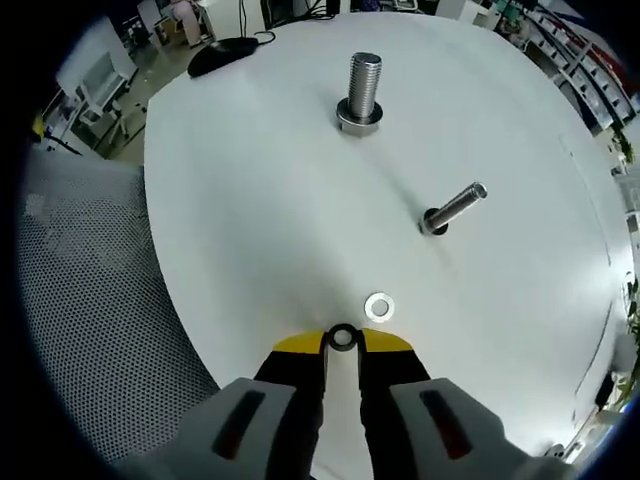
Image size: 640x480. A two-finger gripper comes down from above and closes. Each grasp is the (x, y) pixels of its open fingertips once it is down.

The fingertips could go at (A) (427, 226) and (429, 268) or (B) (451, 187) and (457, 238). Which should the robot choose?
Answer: B

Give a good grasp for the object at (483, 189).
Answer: [[437, 172], [460, 253]]

